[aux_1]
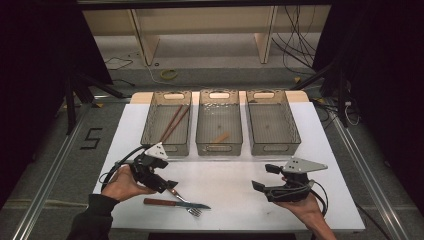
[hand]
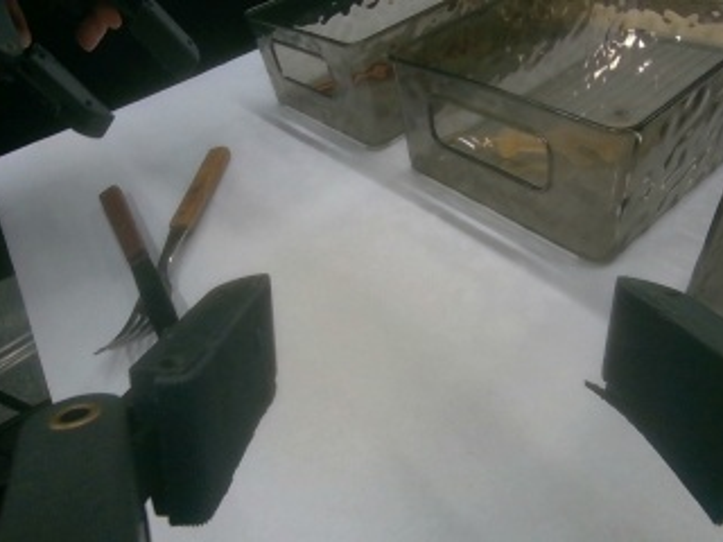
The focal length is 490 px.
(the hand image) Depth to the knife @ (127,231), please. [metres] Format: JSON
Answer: {"result_m": 0.333}
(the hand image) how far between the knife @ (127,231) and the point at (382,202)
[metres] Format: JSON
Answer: {"result_m": 0.170}
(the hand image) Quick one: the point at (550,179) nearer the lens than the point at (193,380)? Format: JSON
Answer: {"result": false}
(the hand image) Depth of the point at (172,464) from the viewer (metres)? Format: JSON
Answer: {"result_m": 0.069}
